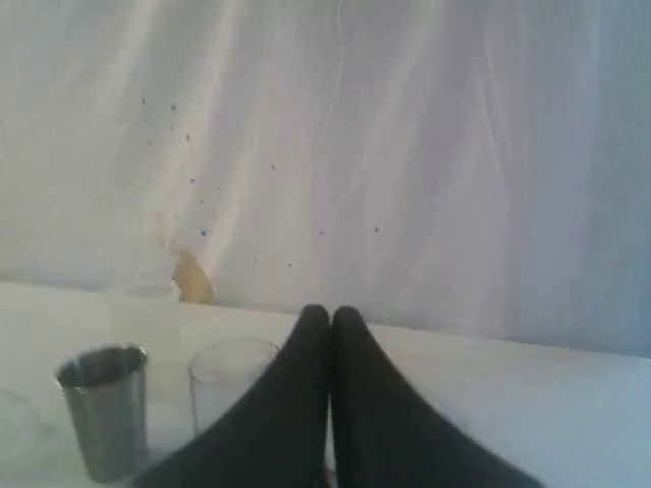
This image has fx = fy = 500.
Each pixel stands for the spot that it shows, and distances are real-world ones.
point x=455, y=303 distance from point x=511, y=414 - 223 millimetres
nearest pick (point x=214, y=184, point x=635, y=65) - point x=635, y=65
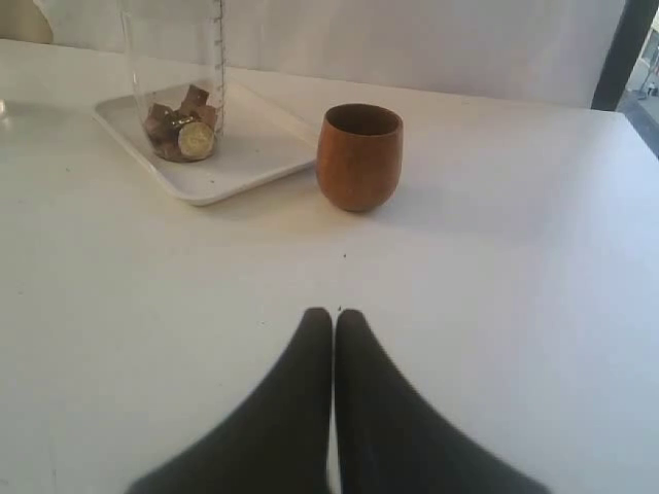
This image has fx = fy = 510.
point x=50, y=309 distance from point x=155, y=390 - 101 millimetres
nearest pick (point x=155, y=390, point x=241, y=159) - point x=155, y=390
